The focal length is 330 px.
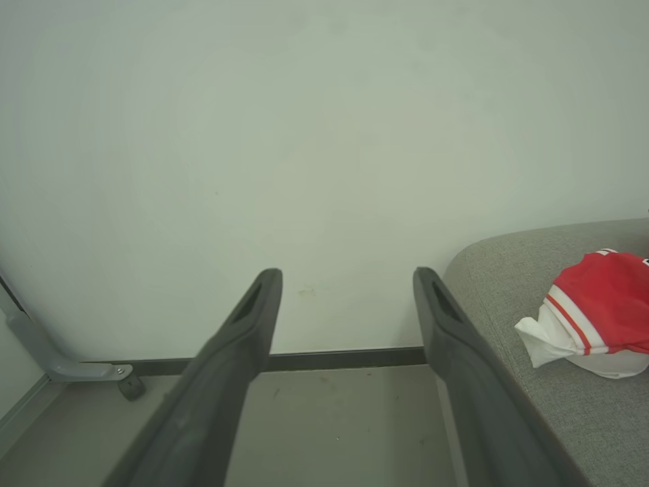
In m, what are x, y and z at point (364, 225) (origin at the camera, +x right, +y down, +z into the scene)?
(0.066, -0.029, 0.543)

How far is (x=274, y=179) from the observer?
532 mm

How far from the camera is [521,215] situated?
48.6cm

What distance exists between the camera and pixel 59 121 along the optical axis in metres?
0.54

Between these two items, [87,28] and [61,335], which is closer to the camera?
[87,28]

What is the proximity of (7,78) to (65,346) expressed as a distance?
1.909 feet

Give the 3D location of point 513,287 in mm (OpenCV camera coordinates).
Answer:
(205, 49, 337)

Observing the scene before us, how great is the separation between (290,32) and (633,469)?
535mm

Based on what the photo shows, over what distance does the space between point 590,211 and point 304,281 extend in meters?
0.49

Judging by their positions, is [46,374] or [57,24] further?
[46,374]

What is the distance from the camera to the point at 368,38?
41.5 cm

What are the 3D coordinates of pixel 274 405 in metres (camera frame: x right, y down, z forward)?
(-0.097, 0.322, 0.664)

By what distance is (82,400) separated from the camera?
2.584 feet

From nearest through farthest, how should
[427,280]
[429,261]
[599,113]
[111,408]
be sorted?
[427,280], [599,113], [429,261], [111,408]

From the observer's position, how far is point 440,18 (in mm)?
389

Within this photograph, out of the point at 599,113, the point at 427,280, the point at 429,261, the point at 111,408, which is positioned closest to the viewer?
the point at 427,280

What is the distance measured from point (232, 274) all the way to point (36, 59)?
43.7 centimetres

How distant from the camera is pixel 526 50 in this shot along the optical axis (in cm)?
38.5

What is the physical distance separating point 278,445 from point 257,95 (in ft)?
1.90

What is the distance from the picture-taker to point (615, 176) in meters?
0.43

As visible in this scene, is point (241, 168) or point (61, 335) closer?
point (241, 168)

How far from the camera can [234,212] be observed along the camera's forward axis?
1.876 ft

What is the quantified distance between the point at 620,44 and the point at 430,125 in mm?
251
